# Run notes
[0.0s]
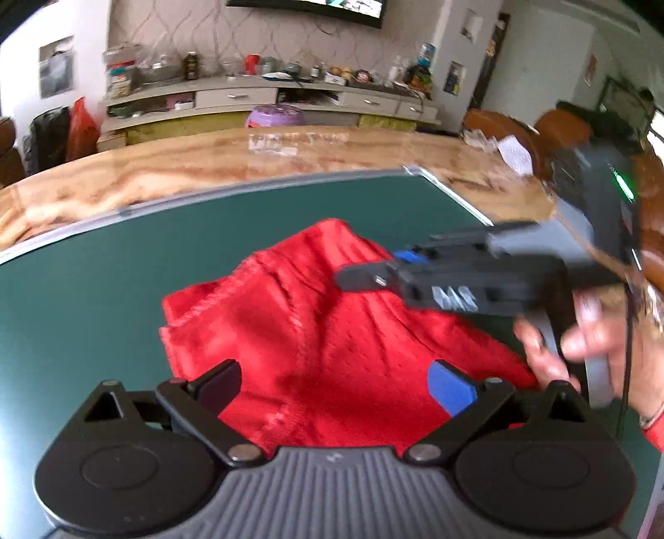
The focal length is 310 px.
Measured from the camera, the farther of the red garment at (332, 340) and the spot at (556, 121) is the spot at (556, 121).
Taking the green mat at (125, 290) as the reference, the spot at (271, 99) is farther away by 136.9 cm.
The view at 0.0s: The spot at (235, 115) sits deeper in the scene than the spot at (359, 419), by 136.2 cm.
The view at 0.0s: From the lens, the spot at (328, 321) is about 20.0 cm away.
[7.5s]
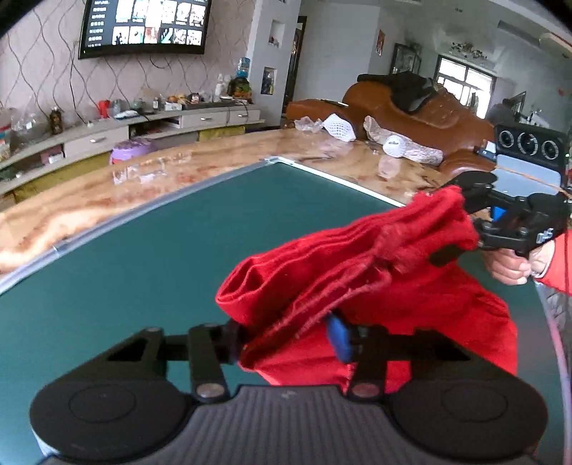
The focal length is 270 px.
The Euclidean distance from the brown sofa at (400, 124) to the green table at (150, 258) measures 209.4 cm.
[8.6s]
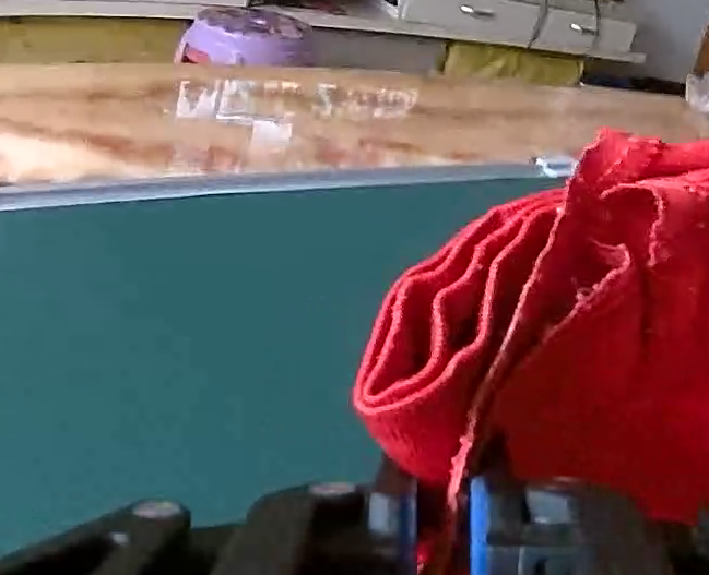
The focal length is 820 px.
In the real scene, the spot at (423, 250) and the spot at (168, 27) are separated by 163.0 cm, point to point.
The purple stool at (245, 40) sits 156.9 cm from the camera.
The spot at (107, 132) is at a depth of 51.2 cm.
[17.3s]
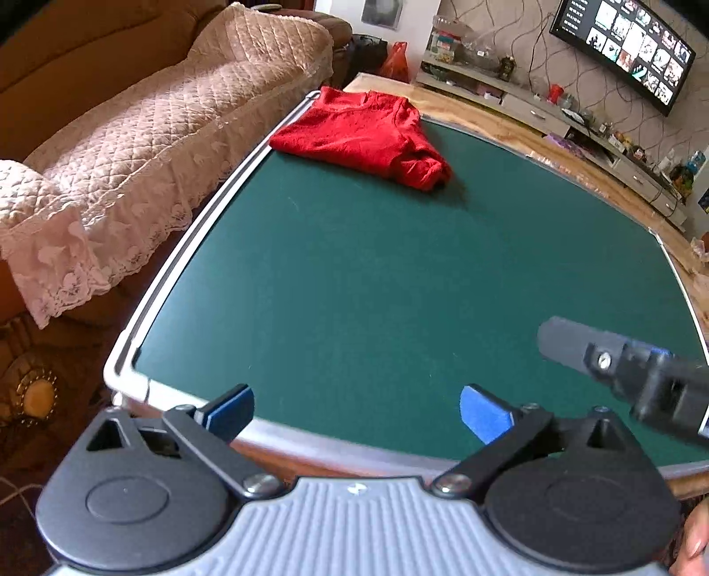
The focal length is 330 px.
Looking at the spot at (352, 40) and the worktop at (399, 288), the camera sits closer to the worktop at (399, 288).
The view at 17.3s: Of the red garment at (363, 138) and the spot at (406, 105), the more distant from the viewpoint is the spot at (406, 105).
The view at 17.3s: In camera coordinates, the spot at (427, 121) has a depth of 53.5 cm.
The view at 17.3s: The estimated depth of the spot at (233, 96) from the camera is 71.1 cm.
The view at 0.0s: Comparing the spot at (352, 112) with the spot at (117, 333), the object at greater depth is the spot at (352, 112).
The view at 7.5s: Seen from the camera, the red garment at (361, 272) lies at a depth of 11.8 cm.
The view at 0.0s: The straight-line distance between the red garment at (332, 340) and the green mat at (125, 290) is 16.8 cm.
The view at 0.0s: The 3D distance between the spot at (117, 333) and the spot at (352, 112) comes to 220.5 cm.
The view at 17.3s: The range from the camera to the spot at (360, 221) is 33.5 cm.
